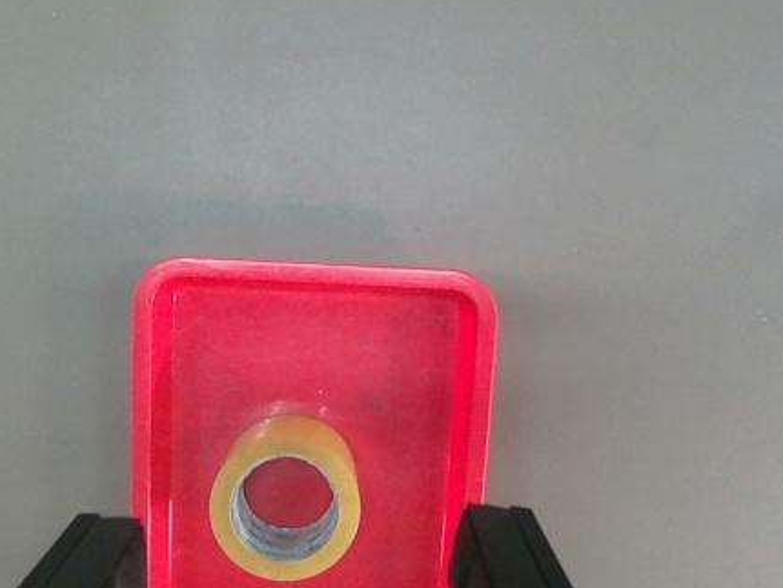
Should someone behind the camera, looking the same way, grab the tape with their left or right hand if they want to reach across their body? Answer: right
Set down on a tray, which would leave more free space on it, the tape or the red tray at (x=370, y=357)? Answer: the tape
